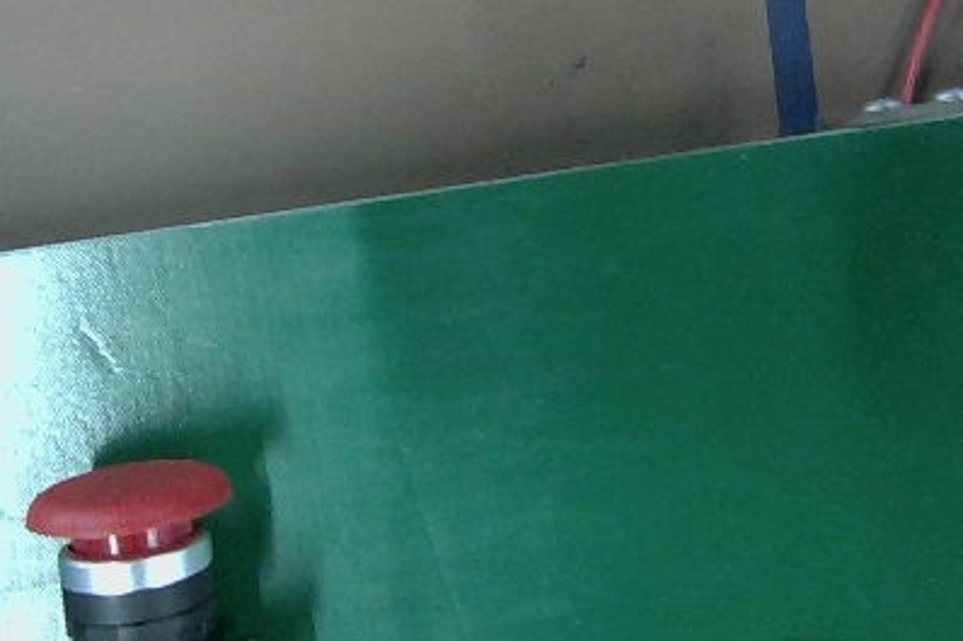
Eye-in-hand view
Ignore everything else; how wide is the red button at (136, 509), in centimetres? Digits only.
1.9
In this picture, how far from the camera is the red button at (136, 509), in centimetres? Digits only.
22.1
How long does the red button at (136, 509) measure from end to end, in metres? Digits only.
0.040
